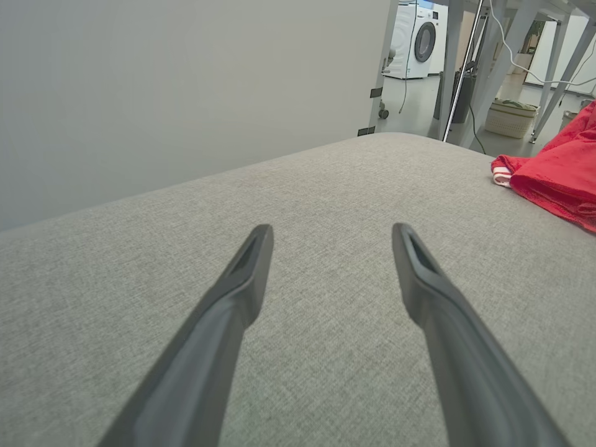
**Question:** Need depth of the spot at [568, 210] from the camera. In centimeters, please.
**Answer:** roughly 28.6 centimetres

**Question:** Need depth of the spot at [328, 365] from the camera. In centimeters, please.
**Answer:** roughly 13.7 centimetres

**Question:** Need depth of the spot at [64, 243] from the camera. In centimeters, please.
**Answer:** roughly 21.0 centimetres

**Question:** Need depth of the spot at [47, 279] from the camera. In centimeters, please.
**Answer:** roughly 17.7 centimetres

**Question:** Need depth of the spot at [30, 64] from the camera. In centimeters, please.
**Answer:** roughly 34.6 centimetres

**Question:** Need depth of the spot at [568, 258] from the camera. In centimeters, please.
**Answer:** roughly 22.1 centimetres

